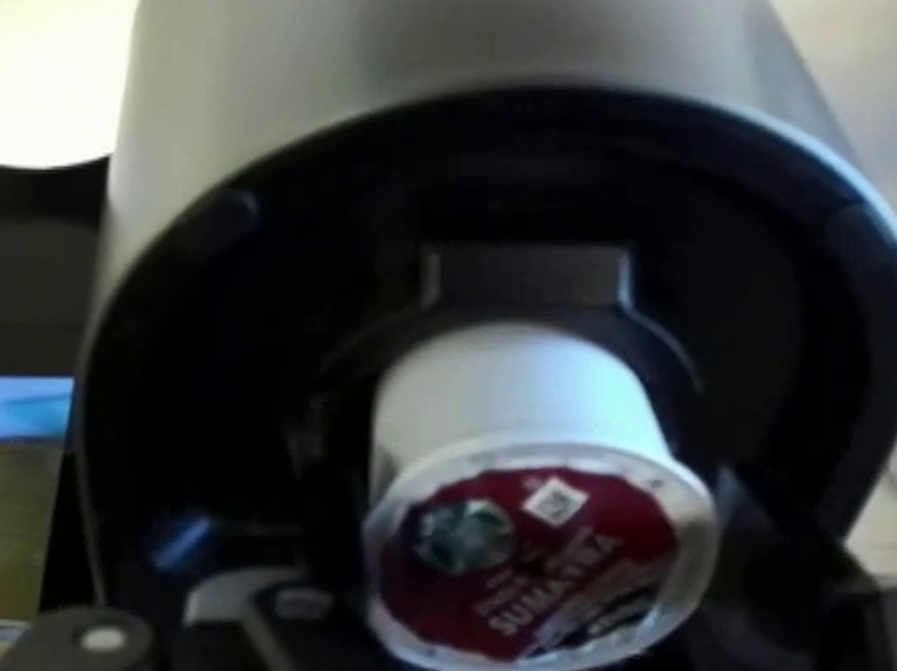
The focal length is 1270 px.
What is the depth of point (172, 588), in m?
0.209
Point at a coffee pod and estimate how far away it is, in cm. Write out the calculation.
Pixel: (543, 512)
Edges: (372, 502), (712, 502)
Size in pixels = 712 - 372 = 340 px
Real size ~ 3.9 cm
Depth = focal length * real size / size in pixels = 1270 * 3.9 / 340 = 14.6 cm
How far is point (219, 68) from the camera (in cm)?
17.2
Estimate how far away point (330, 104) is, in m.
0.150
